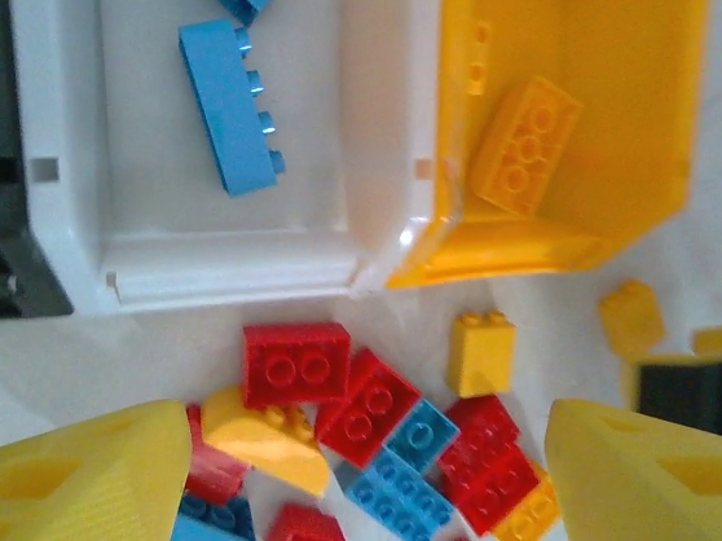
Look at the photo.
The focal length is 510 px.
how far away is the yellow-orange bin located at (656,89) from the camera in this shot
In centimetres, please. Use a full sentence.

From the lens, the yellow-orange bin located at (656,89) is about 22 cm away.

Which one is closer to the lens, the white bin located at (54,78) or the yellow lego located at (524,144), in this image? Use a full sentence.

Of the white bin located at (54,78) and the yellow lego located at (524,144), the lower depth value goes to the white bin.

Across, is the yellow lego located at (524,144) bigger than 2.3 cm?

yes

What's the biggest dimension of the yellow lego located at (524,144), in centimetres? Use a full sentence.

Taking its longest dimension, the yellow lego located at (524,144) measures about 7 cm.

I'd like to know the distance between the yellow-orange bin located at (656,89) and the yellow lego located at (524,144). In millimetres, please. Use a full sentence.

The real-world distance between the yellow-orange bin located at (656,89) and the yellow lego located at (524,144) is approximately 60 mm.

